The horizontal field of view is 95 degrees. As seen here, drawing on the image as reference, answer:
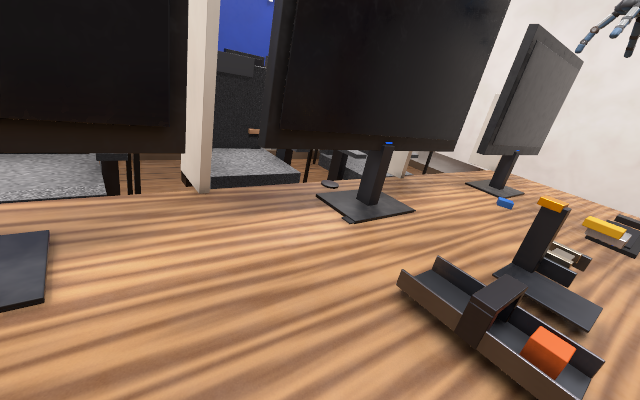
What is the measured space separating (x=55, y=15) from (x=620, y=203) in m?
4.32

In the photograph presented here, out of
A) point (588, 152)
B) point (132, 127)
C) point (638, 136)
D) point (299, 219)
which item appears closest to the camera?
point (132, 127)

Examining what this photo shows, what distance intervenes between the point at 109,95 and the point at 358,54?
0.53 m

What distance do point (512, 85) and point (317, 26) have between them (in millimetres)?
967

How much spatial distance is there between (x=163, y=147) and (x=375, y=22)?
0.56 metres

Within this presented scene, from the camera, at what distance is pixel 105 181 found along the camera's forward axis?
1.27 metres

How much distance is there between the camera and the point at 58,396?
0.33 meters

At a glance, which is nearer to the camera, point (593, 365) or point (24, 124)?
point (24, 124)

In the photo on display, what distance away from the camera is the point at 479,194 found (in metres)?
1.45

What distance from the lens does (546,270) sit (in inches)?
29.61

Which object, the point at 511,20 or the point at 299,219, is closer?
the point at 299,219

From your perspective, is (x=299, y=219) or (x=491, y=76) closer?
(x=299, y=219)

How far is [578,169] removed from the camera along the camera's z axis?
3.25 m

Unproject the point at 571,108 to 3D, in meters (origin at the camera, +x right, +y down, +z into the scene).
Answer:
(2.766, -1.006, 3.250)

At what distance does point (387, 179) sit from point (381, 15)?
771mm

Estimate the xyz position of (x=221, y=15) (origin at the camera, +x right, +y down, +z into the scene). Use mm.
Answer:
(-926, -1734, 2778)

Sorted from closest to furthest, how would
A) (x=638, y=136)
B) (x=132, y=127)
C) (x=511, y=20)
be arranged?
(x=132, y=127), (x=638, y=136), (x=511, y=20)

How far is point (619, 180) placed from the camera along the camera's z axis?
300.9cm

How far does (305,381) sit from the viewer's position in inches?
15.72

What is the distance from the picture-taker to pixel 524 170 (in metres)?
3.65

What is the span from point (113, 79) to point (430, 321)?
0.66m

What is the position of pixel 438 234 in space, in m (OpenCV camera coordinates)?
(0.370, 0.108, 0.923)

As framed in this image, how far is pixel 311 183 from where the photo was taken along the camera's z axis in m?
1.12
